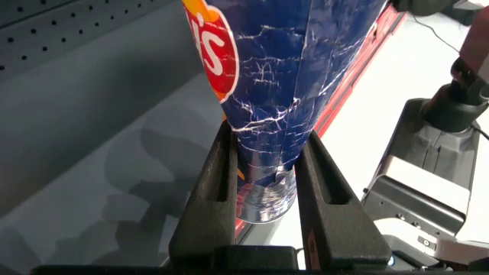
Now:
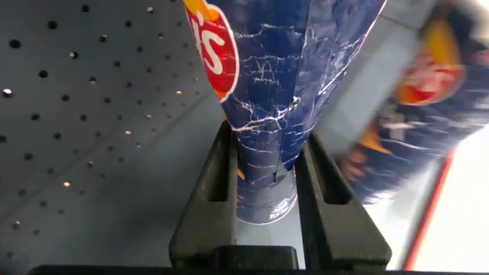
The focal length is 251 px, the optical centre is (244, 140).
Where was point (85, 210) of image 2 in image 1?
[3, 83]
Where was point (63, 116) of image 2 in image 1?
out of view
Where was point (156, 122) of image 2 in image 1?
[82, 24]
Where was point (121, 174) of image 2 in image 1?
[44, 62]
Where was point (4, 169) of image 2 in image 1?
out of view
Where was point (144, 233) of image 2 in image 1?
[60, 103]
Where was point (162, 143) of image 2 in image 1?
[87, 46]
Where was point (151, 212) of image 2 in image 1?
[69, 90]
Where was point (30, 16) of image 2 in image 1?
out of view
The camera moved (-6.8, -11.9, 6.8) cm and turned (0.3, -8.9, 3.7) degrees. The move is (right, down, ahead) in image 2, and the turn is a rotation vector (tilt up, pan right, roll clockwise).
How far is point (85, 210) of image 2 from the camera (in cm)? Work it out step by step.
In image 1: (3, 83)
Lens distortion: small
Without the rotation = (3, 83) rotated by (-0.3, 8.9, -3.7) degrees = (66, 104)
Shift in y = 104 - 210 = -106 px
Pixels from centre = 104 - 140 = -36 px
Depth = (focal length * move down - pixels from centre * move ahead) / shift = (251 * (-11.9) - (-36) * 6.8) / (-106) = (-2986.9 - (-244.8)) / (-106) = -2742.1 / (-106) = 25.9 cm
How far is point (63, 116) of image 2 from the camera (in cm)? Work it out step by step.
In image 1: out of view, so can't triangulate
Depth ~ 19.8 cm
